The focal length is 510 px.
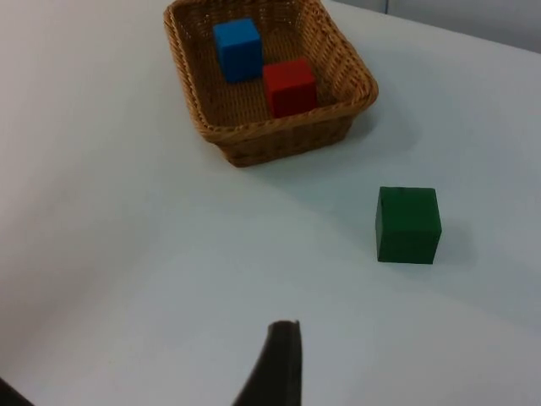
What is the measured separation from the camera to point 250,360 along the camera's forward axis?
0.413 meters

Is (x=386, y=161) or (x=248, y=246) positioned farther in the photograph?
(x=386, y=161)

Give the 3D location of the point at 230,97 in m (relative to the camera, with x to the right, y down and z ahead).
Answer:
(-0.048, -0.146, 0.627)

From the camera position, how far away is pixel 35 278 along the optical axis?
477mm

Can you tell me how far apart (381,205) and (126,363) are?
0.823 feet

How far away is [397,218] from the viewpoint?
0.439 metres

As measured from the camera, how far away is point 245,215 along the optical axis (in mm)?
515

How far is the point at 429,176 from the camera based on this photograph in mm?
535

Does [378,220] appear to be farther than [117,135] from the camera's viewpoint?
No

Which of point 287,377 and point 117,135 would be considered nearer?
point 287,377

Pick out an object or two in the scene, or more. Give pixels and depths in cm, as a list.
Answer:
- green cube (407, 223): 43.5 cm
- basket (279, 136): 52.7 cm

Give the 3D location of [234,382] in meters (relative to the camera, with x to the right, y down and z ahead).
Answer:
(-0.027, 0.129, 0.403)

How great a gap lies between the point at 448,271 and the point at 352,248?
8.6cm

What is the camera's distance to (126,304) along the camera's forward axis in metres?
0.455

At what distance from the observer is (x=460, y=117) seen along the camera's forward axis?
23.41 inches

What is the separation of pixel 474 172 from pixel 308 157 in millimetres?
173

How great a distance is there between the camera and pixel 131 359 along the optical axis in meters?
0.420

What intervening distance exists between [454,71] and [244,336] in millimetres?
440
